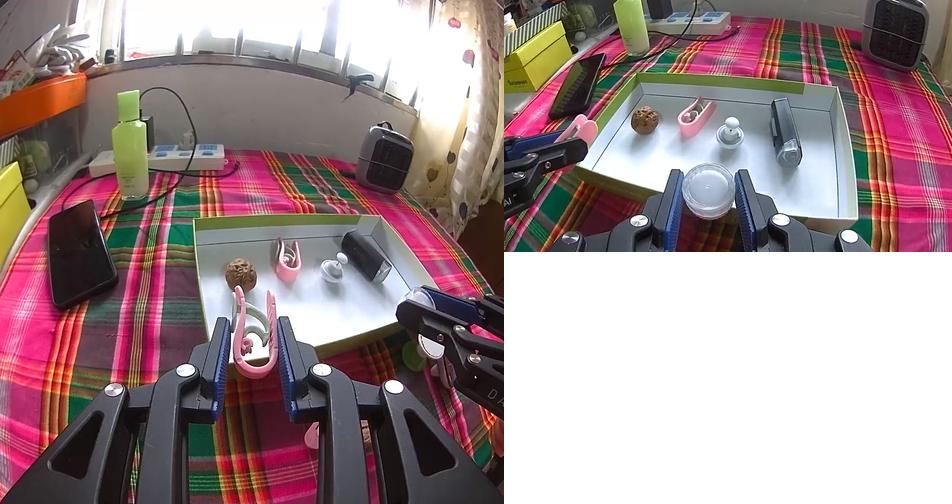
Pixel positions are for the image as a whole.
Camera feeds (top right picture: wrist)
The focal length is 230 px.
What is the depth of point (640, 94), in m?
0.29
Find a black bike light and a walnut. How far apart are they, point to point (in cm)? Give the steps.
Black bike light: pixel (785, 132), depth: about 19.0 cm
Walnut: pixel (645, 120), depth: about 23.2 cm
Gap across the image: about 13.2 cm
Depth gap = 23.2 - 19.0 = 4.2 cm
Straight-line distance = sqrt(gap across the image^2 + depth gap^2) = sqrt(13.2^2 + 4.2^2) = 13.9 cm
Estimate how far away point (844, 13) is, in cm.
45.6
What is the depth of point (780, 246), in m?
0.07
